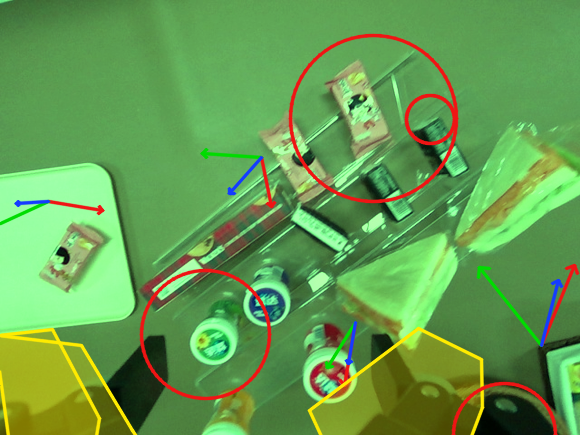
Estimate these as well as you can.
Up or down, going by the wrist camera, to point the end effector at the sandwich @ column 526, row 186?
up
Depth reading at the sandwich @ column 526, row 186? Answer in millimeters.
around 332 mm
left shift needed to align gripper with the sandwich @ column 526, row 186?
no
